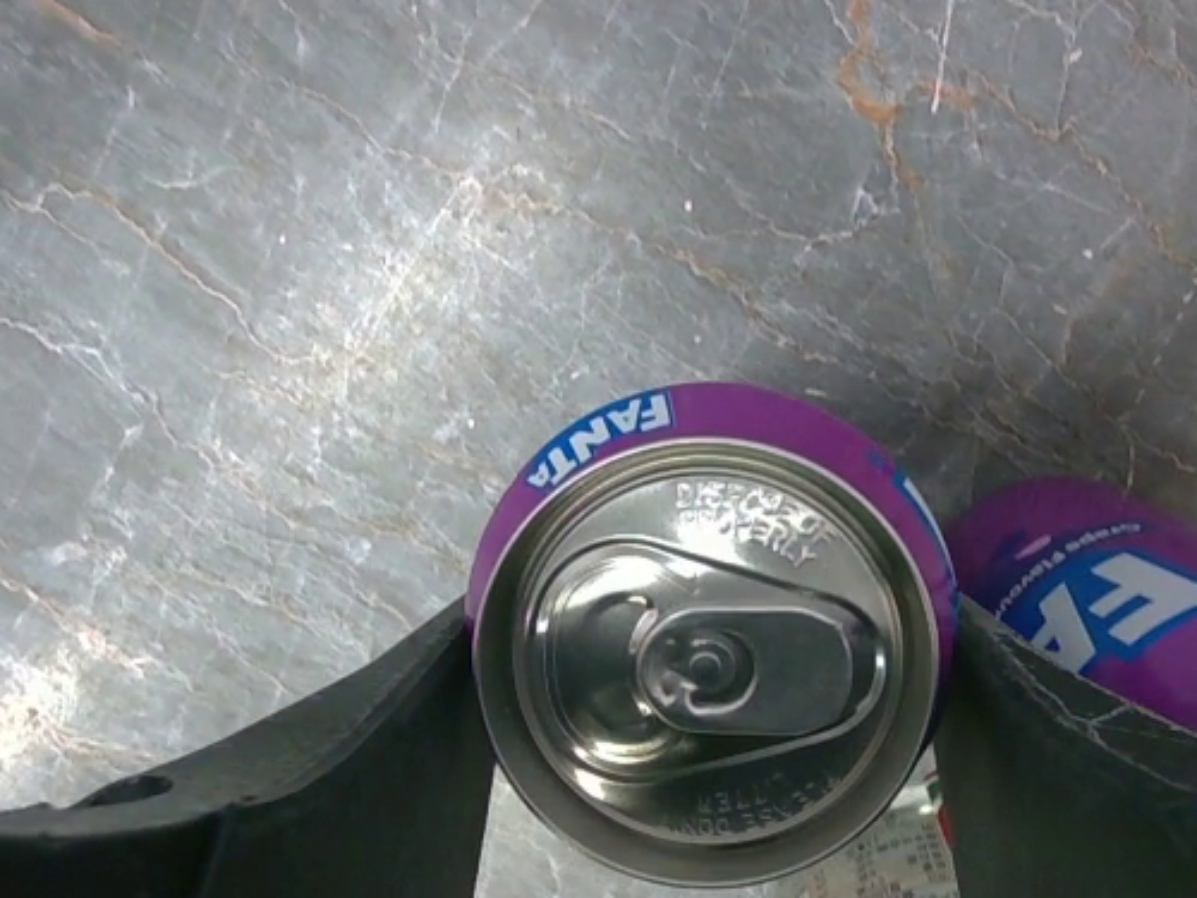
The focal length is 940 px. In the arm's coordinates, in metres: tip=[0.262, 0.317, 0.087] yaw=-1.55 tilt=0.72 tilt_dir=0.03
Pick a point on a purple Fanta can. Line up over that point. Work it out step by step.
Purple Fanta can: pixel (1183, 621)
Where the gripper would land: (716, 623)
Gap right in the picture ≈ 0.061 m
Gap up in the picture ≈ 0.008 m
Picture right, in the arm's axes = (cos(yaw), sin(yaw)) = (cos(-1.55), sin(-1.55)) = (0.021, -1.000)
Picture up, in the arm's axes = (-sin(yaw), cos(yaw)) = (1.000, 0.021)
Move = gap right × picture right + gap up × picture up = 0.061 × (0.021, -1.000) + 0.008 × (1.000, 0.021) = (0.009, -0.061) m
Goal = tip + move = (0.262, 0.317) + (0.009, -0.061) = (0.271, 0.256) m
Length of the move = √(0.009² + (-0.061)²) = 0.062 m
Lined up before the move (within 0.02 m)? 0.062 ≥ 0.02, so no
